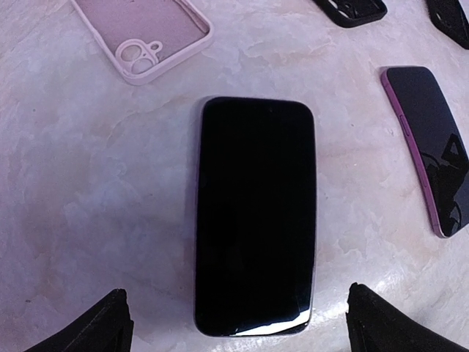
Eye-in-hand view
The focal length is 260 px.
Operator: Edge to edge, how wide is the black phone at pixel (256, 215) in inches? A rough figure will do.
Robot: 3 inches.
Operator: If I'm looking through this camera, how far away is the empty pink case at pixel (147, 33) in inches? A rough figure will do.
Robot: 7 inches.
Operator: what is distance between the black phone at pixel (256, 215) and the empty pink case at pixel (147, 33)
Answer in inches. A rough figure will do.
Robot: 6 inches.
